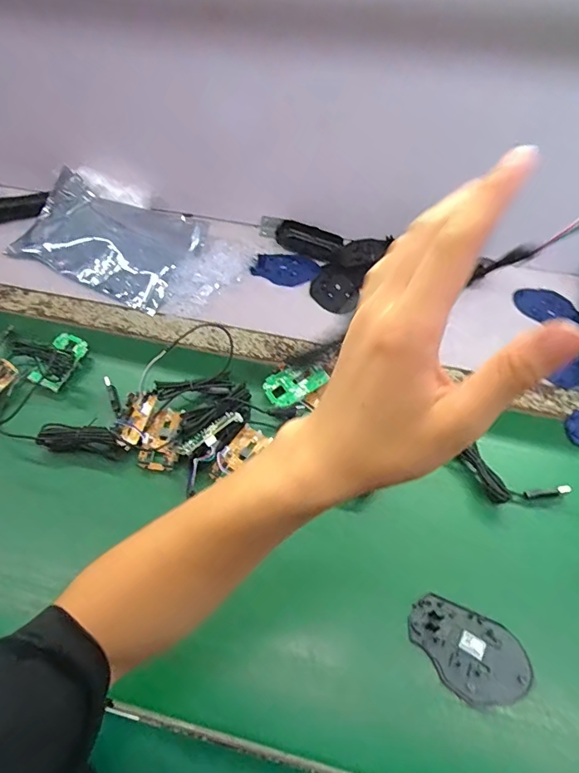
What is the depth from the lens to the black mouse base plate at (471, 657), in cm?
42.7
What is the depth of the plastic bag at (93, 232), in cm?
73.0
